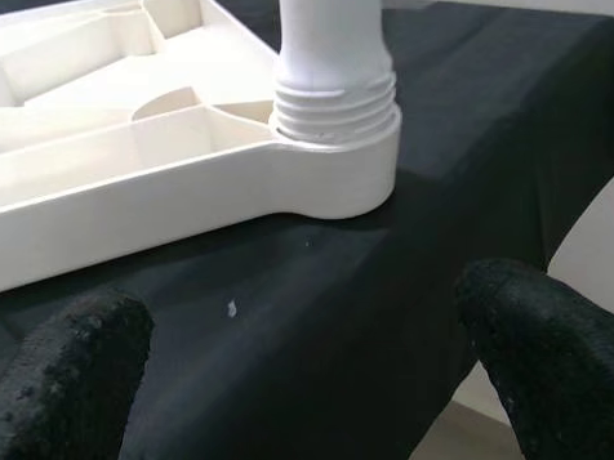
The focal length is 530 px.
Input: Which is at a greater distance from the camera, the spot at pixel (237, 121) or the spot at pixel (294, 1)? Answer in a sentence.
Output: The spot at pixel (237, 121), it's more distant.
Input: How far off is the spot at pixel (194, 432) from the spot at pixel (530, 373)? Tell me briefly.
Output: Close to 11.9 cm.
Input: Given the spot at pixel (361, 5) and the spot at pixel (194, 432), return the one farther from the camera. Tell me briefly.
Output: The spot at pixel (361, 5).
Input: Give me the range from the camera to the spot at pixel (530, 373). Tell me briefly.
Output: Roughly 8.0 cm from the viewpoint.
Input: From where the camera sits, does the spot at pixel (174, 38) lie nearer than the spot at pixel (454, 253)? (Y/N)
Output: N
